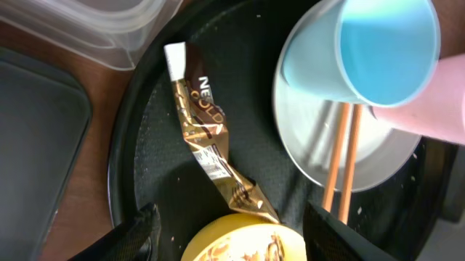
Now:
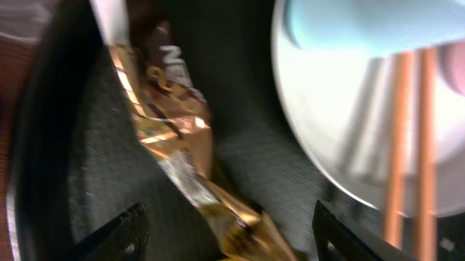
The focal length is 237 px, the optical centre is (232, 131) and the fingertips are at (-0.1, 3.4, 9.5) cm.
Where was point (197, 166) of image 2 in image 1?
[221, 154]
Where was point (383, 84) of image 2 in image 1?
[334, 111]
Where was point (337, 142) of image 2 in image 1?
[303, 144]
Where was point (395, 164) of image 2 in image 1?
[335, 160]
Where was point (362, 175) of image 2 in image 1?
[316, 166]
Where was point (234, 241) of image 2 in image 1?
[237, 200]
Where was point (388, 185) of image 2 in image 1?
[330, 172]
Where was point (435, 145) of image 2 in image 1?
[357, 151]
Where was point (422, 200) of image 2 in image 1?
[347, 183]
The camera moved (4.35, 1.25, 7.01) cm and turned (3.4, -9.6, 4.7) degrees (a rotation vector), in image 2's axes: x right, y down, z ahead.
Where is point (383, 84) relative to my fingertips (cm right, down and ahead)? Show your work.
Same point in image 1: (334, 111)
Lens distortion: small
Without the rotation = (334, 111) rotated by (-3.4, 9.6, -4.7) degrees = (383, 113)
Parallax in y = 113 - 84 = 29 px
Pixels from centre = 113 - 131 = -18 px
Depth = (focal length × move down - pixels from centre × move ahead) / parallax = (237 × 1.25 - (-18) × 7.01) / 29 = (296.25 - (-126.18)) / 29 = 422.43 / 29 = 14.6 cm
Right of the camera = (x - centre x) × depth / focal length = (383 - 232) × 14.6 / 237 = 9.3 cm
Down from the camera = (y - centre y) × depth / focal length = (84 - 131) × 14.6 / 237 = -2.9 cm
From the fingertips = (right, down, depth) - fingertips = (9.3, -2.9, 14.6) - (-0.1, 3.4, 9.5) = (9.4, -6.3, 5.1) cm
Between the fingers? no
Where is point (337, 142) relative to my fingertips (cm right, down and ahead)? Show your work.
Same point in image 1: (303, 144)
Lens distortion: small
Without the rotation = (303, 144) rotated by (-3.4, 9.6, -4.7) degrees = (351, 152)
Parallax in x = 351 - 337 = 14 px
Pixels from centre = 351 - 232 = 119 px
Depth = (focal length × move right - pixels from centre × move ahead) / parallax = (237 × 4.35 - 119 × 7.01) / 14 = (1030.95 - 834.19) / 14 = 196.76 / 14 = 14.1 cm
Right of the camera = (x - centre x) × depth / focal length = (337 - 232) × 14.1 / 237 = 6.2 cm
Down from the camera = (y - centre y) × depth / focal length = (142 - 131) × 14.1 / 237 = 0.7 cm
From the fingertips = (right, down, depth) - fingertips = (6.2, 0.7, 14.1) - (-0.1, 3.4, 9.5) = (6.3, -2.7, 4.6) cm
Between the fingers? no
